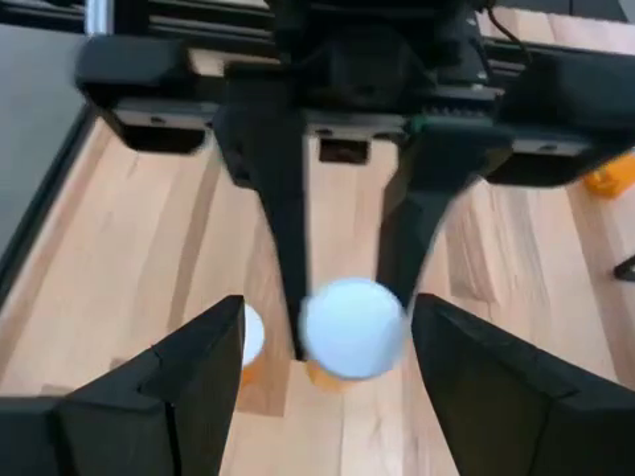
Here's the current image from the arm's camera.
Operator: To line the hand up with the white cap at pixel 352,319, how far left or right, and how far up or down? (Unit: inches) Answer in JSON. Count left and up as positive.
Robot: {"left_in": -0.2, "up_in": -0.1}
